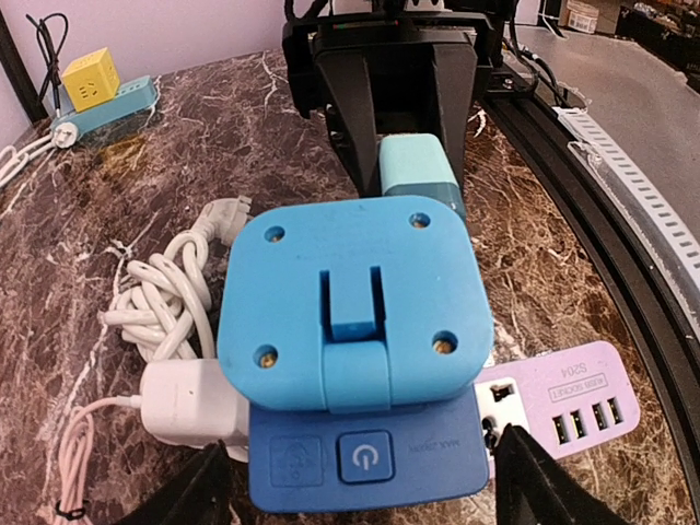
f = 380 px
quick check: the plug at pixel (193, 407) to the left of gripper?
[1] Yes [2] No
1

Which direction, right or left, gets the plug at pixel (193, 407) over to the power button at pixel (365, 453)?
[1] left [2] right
2

